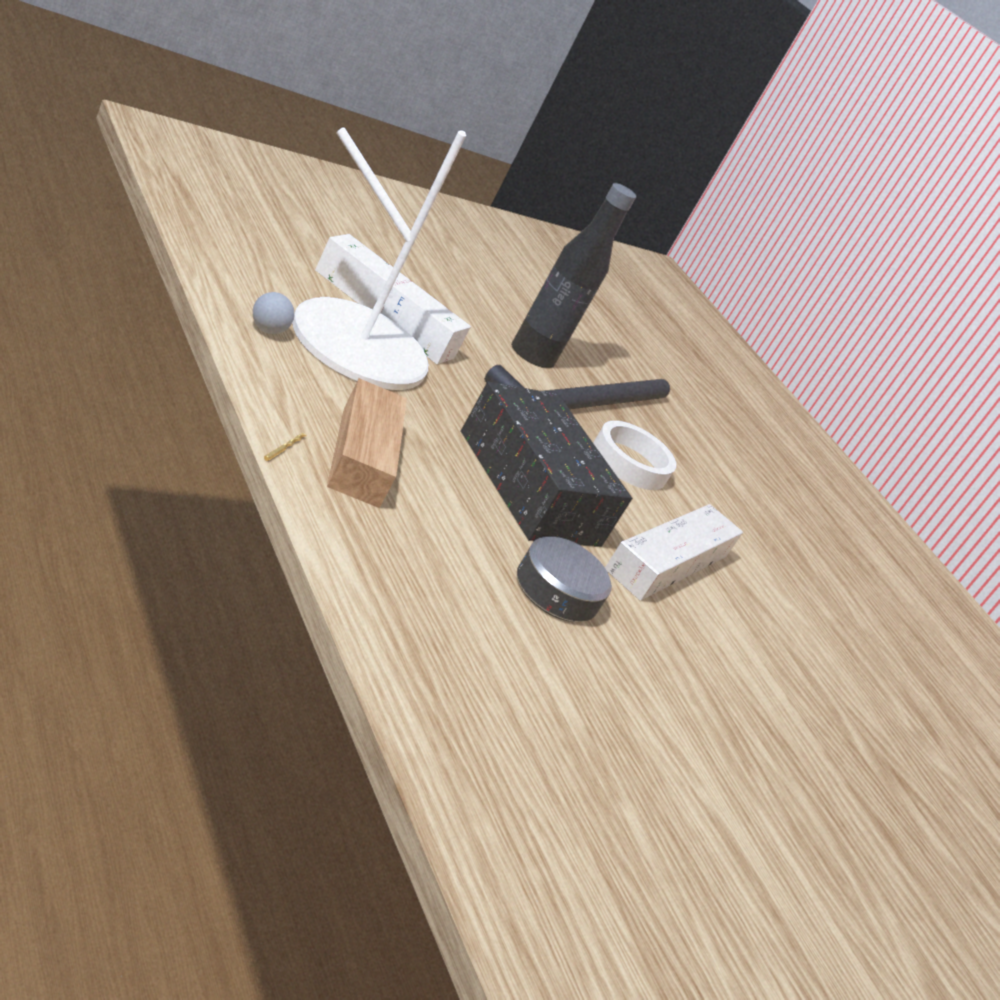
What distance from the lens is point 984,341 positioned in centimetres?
171.5

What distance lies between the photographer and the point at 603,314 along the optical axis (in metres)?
1.87

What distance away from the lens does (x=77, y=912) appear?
1834 millimetres

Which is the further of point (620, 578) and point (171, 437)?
point (171, 437)

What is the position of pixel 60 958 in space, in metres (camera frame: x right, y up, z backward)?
(-0.574, -0.599, -1.770)

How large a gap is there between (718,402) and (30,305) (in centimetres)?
176.5

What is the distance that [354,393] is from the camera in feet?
4.29

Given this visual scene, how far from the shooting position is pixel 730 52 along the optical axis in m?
3.04

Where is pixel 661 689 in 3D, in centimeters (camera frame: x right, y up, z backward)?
(14.4, -16.9, -121.2)

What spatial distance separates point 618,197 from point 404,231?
284 mm

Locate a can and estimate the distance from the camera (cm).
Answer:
(564, 579), 121.4 cm

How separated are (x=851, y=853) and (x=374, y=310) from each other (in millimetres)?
719

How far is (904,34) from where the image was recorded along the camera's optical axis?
6.135 feet

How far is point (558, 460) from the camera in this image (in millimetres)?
1319

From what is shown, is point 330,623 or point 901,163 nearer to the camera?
point 330,623

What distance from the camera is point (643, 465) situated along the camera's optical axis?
149.8 centimetres

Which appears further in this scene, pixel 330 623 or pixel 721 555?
pixel 721 555

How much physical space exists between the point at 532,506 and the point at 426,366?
0.25m
